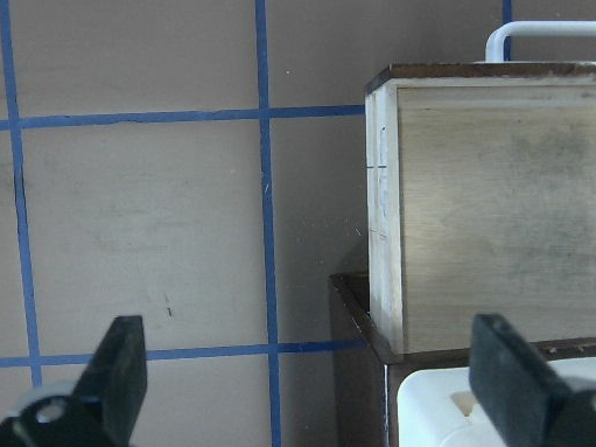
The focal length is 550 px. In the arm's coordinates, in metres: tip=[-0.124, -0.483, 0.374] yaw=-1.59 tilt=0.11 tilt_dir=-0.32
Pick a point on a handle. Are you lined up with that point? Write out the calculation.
Handle: at (513, 28)
Where the gripper would land: (276, 188)
Gap right in the picture ≈ 0.164 m
Gap up in the picture ≈ 0.125 m
Picture right, in the arm's axes = (cos(yaw), sin(yaw)) = (cos(-1.59), sin(-1.59)) = (-0.019, -1.000)
Picture up, in the arm's axes = (-sin(yaw), cos(yaw)) = (1.000, -0.019)
Move = gap right × picture right + gap up × picture up = 0.164 × (-0.019, -1.000) + 0.125 × (1.000, -0.019) = (0.122, -0.166) m
Goal = tip + move = (-0.124, -0.483) + (0.122, -0.166) = (-0.002, -0.649) m
Length of the move = √(0.122² + (-0.166)²) = 0.206 m
Lined up (within 0.02 m)? 0.206 ≥ 0.02, so no
